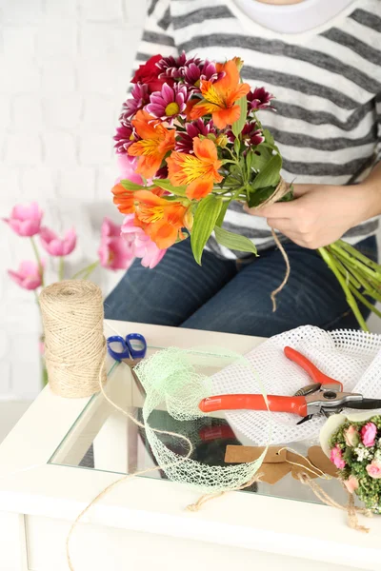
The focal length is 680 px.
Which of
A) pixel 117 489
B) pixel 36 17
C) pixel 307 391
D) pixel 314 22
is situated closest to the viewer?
pixel 117 489

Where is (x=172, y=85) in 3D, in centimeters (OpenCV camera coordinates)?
(-2, -19, 63)

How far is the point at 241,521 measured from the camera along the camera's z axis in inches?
20.5

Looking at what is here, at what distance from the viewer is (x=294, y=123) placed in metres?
1.01

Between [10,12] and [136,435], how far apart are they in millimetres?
1093

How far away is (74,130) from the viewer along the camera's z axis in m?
1.47

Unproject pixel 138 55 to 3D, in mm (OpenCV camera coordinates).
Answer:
(-82, -362, 1064)

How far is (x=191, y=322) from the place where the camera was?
98cm

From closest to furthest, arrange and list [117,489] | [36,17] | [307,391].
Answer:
[117,489]
[307,391]
[36,17]

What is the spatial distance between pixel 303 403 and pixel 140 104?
325 millimetres

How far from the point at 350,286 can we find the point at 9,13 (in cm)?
96

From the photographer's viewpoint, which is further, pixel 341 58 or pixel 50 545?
pixel 341 58

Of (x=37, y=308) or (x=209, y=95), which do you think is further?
(x=37, y=308)

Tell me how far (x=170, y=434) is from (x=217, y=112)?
0.97 ft

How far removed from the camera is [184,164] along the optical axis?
561 mm

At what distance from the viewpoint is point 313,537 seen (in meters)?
0.51

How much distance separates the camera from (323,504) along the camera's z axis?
54 cm

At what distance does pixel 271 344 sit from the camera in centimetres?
78

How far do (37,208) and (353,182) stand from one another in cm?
66

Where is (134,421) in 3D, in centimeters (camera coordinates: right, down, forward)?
(-5, 13, 64)

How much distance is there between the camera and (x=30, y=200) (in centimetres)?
154

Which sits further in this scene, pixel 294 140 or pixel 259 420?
pixel 294 140

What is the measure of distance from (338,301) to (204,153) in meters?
0.52
